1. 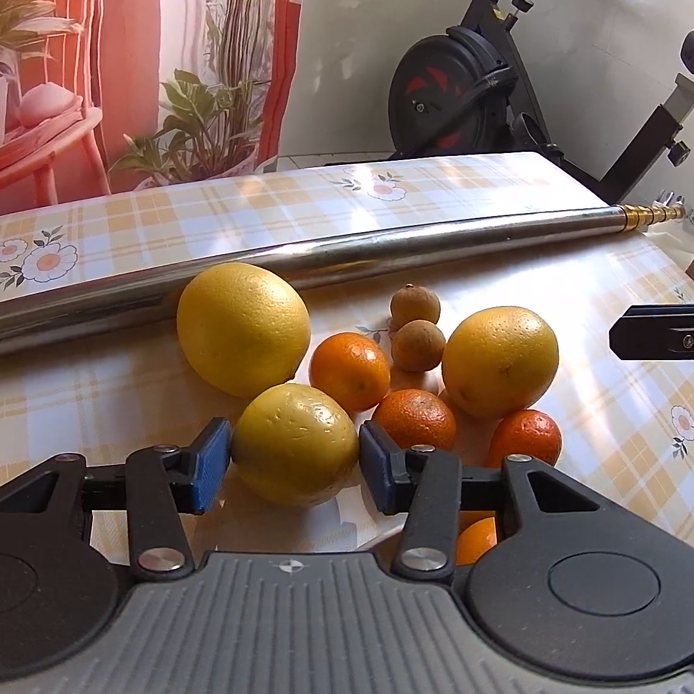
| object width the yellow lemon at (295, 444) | 0.041m. |
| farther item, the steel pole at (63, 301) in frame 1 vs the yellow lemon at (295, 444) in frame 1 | The steel pole. |
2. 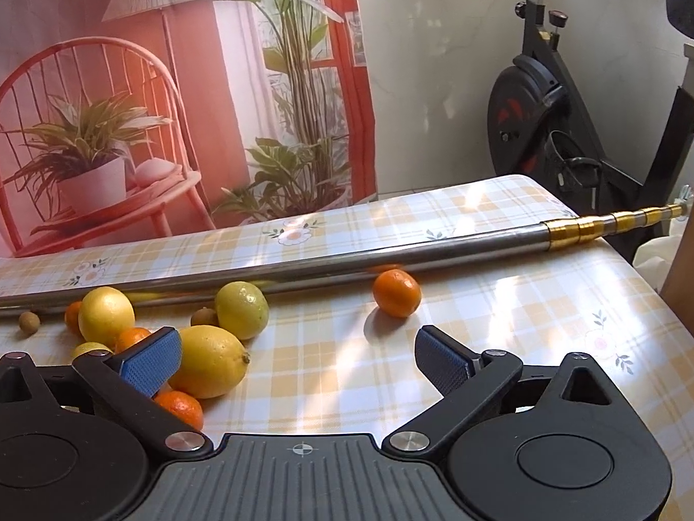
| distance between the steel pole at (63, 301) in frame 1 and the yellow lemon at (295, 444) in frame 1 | 0.137m. |
